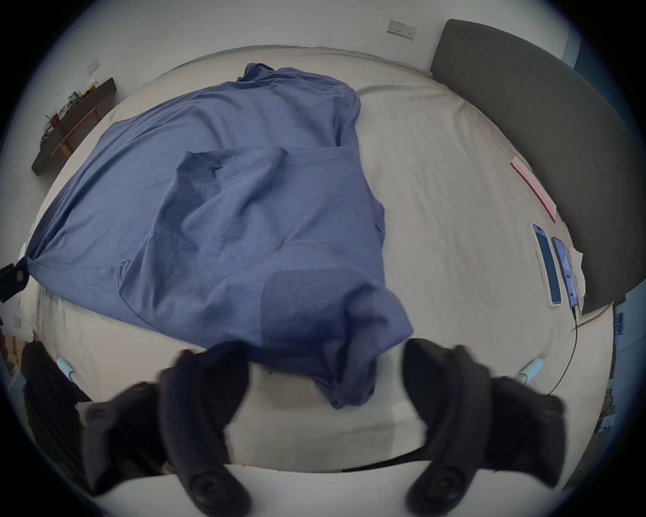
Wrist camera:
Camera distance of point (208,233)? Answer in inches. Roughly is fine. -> About 7 in.
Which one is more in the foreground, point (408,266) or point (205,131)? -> The nearer one is point (408,266).
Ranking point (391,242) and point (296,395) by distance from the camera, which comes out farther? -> Point (391,242).
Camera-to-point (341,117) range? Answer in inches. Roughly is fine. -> The camera is 9 in from point (341,117).
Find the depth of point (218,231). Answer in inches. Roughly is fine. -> 6 in from the camera.
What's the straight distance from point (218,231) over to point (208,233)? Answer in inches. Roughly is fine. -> About 1 in, straight-line.
